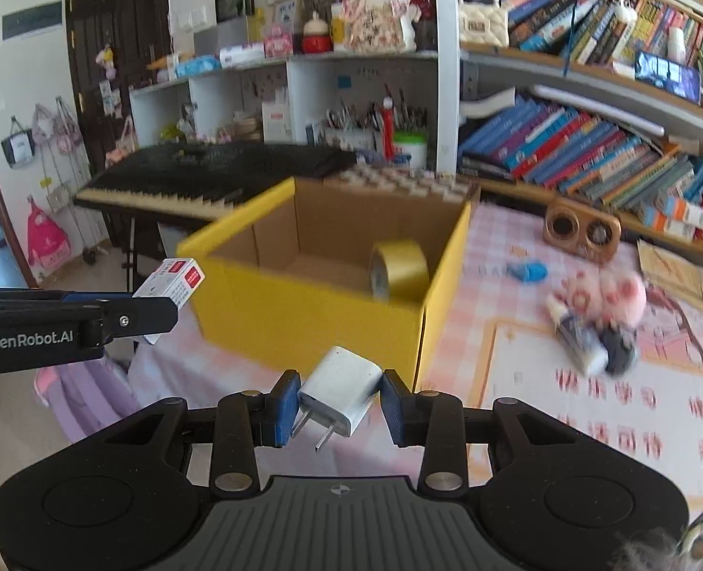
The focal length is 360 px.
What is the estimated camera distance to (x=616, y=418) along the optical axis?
0.268m

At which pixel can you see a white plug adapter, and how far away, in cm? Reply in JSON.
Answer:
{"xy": [344, 389], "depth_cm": 13.2}

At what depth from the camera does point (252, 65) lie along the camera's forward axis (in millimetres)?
854

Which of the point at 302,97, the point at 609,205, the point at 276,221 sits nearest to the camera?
the point at 276,221

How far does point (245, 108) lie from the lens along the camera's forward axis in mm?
1175

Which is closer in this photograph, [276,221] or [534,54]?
[276,221]

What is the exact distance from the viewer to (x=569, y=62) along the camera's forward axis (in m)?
0.478

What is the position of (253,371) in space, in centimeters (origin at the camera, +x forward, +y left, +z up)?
(34.2, 9.8, -8.6)

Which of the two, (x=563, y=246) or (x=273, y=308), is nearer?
(x=273, y=308)

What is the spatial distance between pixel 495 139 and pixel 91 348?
80.5 centimetres

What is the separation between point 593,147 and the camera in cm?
59.8

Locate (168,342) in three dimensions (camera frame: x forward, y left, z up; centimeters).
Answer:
(37.6, 21.3, -6.6)

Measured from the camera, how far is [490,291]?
1.475 feet

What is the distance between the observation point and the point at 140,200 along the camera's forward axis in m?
0.775

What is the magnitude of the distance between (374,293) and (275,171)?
455mm

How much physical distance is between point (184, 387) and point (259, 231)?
0.214 m

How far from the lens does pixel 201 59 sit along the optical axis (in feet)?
3.005

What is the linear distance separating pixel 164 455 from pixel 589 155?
84.4 cm
